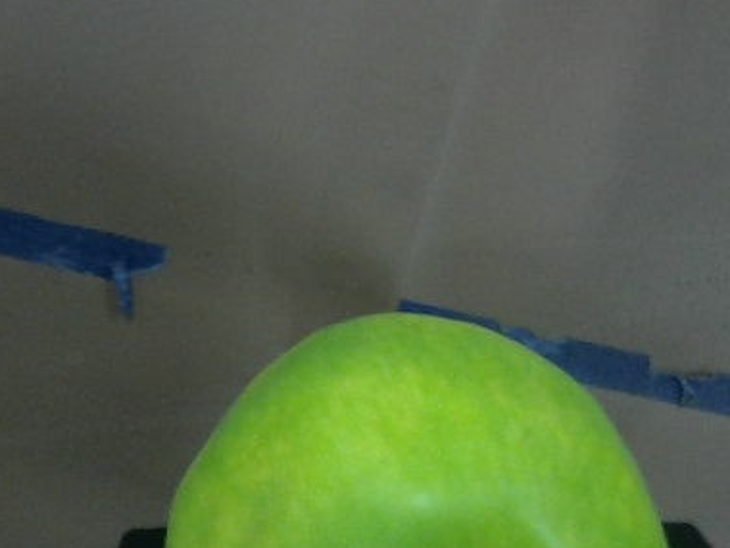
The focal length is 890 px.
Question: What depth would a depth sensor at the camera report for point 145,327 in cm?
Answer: 19.0 cm

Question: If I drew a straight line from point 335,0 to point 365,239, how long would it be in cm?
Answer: 4.9 cm

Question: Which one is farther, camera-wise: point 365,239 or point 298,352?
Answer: Point 365,239

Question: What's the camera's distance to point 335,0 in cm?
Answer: 17.6 cm

